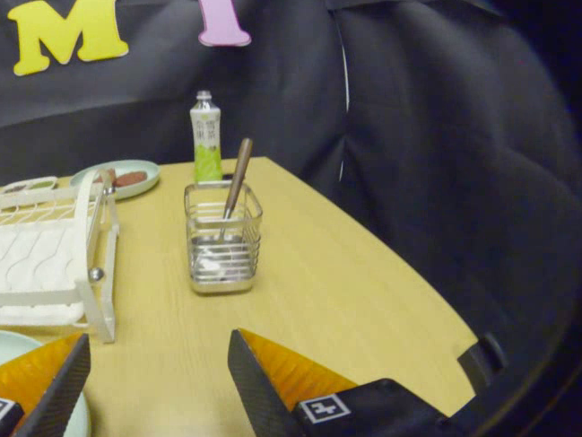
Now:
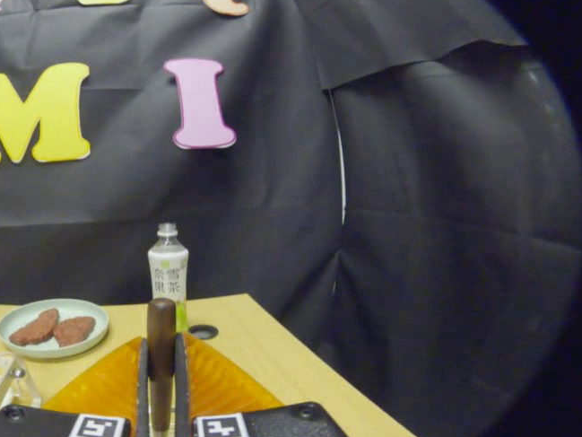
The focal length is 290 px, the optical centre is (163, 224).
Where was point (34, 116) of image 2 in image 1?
[76, 28]
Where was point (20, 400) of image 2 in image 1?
[102, 222]
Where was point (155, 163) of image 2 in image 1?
[184, 57]
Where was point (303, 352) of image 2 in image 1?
[309, 192]
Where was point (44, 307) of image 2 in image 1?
[103, 168]
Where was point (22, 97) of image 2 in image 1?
[63, 15]
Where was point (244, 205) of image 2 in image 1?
[260, 92]
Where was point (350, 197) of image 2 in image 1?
[352, 95]
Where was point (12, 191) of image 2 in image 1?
[61, 87]
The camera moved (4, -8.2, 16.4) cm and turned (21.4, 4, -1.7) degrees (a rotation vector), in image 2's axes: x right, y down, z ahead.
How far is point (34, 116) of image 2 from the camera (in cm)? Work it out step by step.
In image 1: (76, 28)
Lens distortion: too large to triangulate
Depth by eye ≈ 61.9 cm
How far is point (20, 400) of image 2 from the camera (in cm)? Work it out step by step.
In image 1: (102, 222)
Lens distortion: too large to triangulate
Depth by eye ≈ 24.1 cm
